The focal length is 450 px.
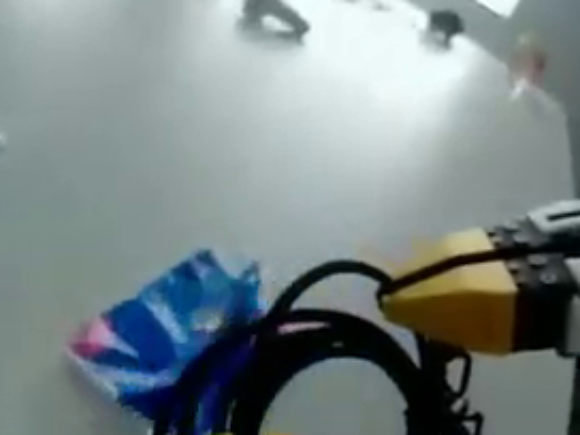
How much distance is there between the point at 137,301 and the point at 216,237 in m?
0.098

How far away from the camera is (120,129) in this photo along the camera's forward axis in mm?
417

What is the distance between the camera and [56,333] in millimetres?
251

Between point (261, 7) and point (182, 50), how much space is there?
260 mm

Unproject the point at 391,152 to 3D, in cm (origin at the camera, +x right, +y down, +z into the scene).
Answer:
(13.3, -8.5, 57.7)

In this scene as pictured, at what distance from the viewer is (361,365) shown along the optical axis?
1.056 feet

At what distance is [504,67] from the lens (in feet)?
4.647

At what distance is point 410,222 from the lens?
477mm

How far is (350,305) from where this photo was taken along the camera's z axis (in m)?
0.361

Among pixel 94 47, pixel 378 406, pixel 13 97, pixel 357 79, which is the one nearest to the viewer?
pixel 378 406

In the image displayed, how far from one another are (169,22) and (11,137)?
0.382 meters

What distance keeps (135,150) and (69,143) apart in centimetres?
6.3

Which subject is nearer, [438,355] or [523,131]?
[438,355]

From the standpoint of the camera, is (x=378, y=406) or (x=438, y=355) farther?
(x=378, y=406)

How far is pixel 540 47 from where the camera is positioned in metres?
1.227

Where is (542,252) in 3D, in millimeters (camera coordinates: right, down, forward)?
(99, 12, 157)

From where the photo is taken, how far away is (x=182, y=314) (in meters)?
0.283
